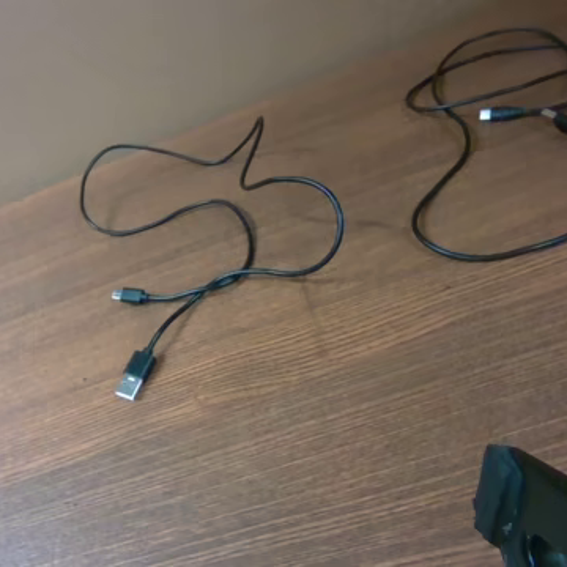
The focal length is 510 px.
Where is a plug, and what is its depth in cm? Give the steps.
Pixel: (142, 361)
Endpoints: (124, 397), (148, 350)
Span in pixels = sqrt((148 - 124)**2 + (397 - 350)**2) = 53 px
True span ~ 3.0 cm
Distance from the camera = focal length * true span / span in pixels = 510 * 3.0 / 53 = 28.9 cm
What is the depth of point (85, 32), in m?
0.503
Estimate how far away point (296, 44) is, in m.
0.545
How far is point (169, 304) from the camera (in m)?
0.345
